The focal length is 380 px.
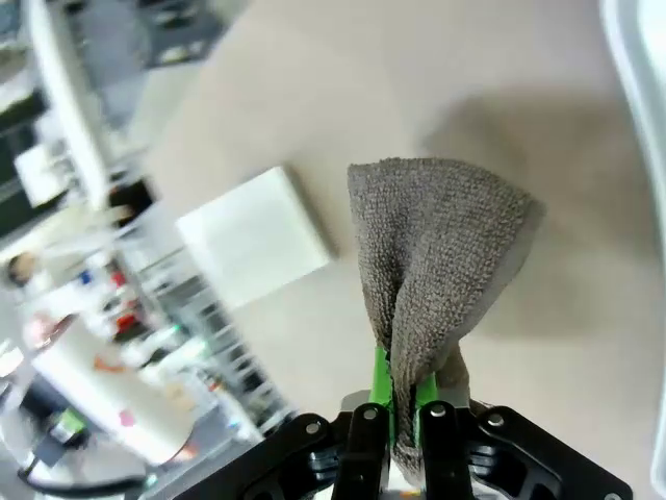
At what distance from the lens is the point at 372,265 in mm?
129

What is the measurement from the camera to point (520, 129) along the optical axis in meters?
0.176

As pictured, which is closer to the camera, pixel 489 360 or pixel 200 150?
pixel 489 360

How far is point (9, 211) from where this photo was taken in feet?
10.888

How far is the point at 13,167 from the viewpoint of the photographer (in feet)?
10.626

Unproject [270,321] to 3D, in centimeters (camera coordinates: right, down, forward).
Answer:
(-9.1, 9.6, 59.7)

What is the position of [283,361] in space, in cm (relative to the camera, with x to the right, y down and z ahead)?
(-7.8, 17.9, 65.8)

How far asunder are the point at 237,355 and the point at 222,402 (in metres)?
0.389

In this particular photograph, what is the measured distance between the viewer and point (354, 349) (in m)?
0.440

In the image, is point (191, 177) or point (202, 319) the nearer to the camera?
point (191, 177)

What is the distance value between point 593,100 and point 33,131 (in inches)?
196.22

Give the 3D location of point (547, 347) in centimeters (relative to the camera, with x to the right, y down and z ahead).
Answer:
(15.6, 6.1, 23.3)

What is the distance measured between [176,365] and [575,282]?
2112 millimetres

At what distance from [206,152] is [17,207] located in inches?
180.08

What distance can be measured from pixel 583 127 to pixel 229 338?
7.087 feet

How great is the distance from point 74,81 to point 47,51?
0.827ft

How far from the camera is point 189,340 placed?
2.122 m

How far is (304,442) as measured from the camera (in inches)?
3.56

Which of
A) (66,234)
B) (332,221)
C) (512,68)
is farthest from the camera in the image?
(66,234)

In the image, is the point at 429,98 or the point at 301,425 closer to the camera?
the point at 301,425

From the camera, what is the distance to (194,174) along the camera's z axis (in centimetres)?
52.0

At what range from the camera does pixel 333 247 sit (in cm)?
36.4

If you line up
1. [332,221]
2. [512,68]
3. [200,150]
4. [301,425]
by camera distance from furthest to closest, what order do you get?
[200,150]
[332,221]
[512,68]
[301,425]
